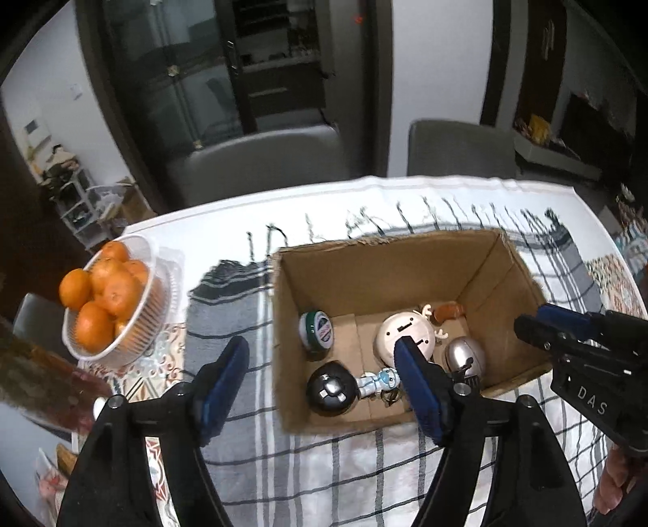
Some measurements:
Q: Pixel [403, 432] — depth (inches)?
A: 9.1
Q: What's the depth to the open cardboard box @ [377, 267] (inches)?
A: 9.5
Q: How far into the scene is pixel [264, 149], counting from the camera (inches)?
A: 19.3
